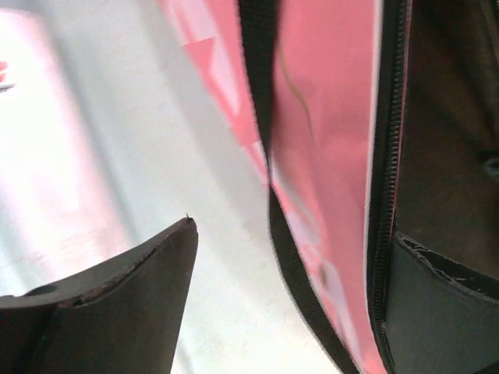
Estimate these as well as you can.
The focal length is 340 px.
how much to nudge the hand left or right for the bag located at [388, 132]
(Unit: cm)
3.4 centimetres right
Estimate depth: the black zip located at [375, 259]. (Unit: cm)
Roughly 12.1 centimetres
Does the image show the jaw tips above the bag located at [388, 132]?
No
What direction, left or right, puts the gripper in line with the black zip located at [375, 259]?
Right
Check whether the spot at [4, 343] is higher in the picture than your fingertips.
No
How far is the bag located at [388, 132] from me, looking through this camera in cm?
Roughly 10.4 centimetres
